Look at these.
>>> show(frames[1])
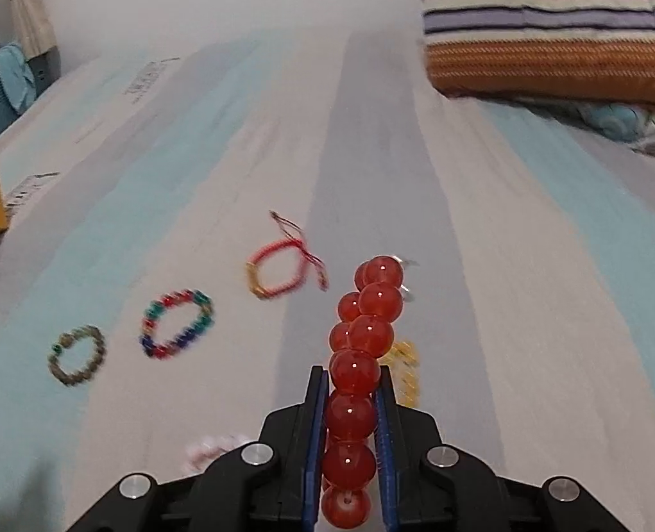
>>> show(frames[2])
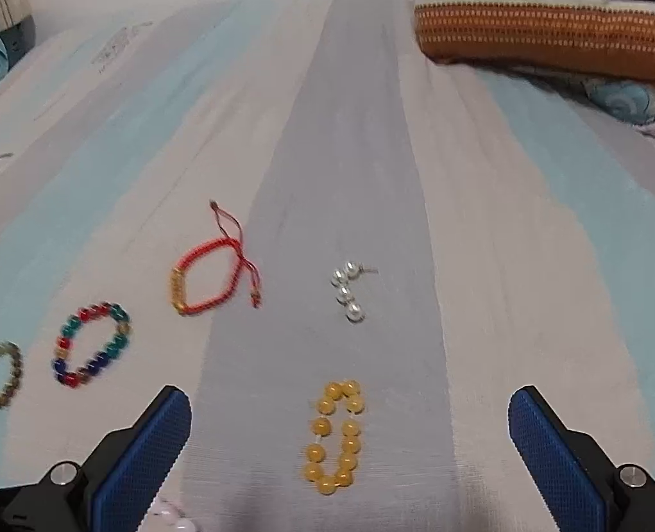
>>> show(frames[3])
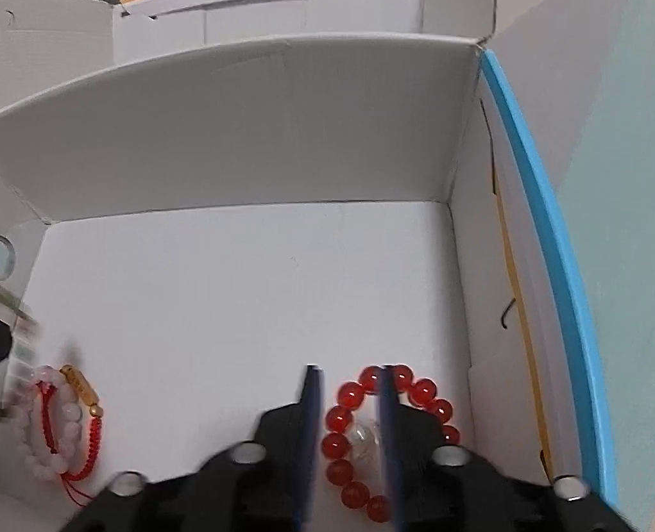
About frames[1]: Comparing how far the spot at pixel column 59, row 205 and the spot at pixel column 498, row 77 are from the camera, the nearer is the spot at pixel column 59, row 205.
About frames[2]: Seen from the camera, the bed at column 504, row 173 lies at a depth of 0.370 meters.
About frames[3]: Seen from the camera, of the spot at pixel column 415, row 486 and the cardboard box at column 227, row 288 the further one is the cardboard box at column 227, row 288.
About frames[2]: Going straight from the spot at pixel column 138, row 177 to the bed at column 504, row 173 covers 0.383 meters.
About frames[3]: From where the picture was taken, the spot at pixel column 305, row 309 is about 0.222 meters away.
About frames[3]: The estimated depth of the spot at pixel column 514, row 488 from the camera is 0.063 meters.
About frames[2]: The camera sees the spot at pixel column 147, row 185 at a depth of 0.370 meters.
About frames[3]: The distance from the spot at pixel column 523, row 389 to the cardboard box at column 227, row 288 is 0.173 meters.
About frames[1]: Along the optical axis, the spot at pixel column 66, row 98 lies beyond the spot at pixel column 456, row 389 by 0.631 meters.
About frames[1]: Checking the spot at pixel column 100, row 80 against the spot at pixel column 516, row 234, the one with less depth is the spot at pixel column 516, row 234.
